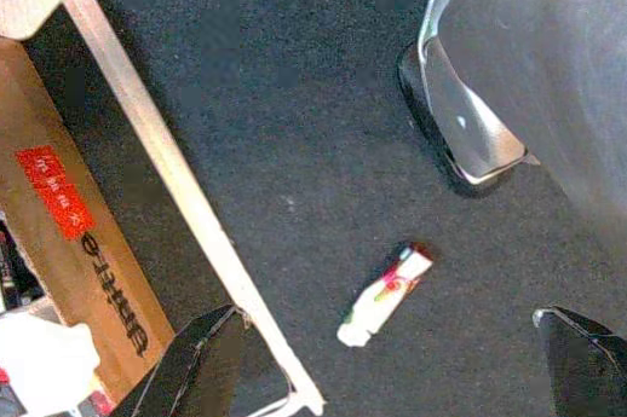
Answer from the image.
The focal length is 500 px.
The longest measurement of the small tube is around 16 centimeters.
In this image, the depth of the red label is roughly 50 centimeters.
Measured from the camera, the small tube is 61 centimeters away.
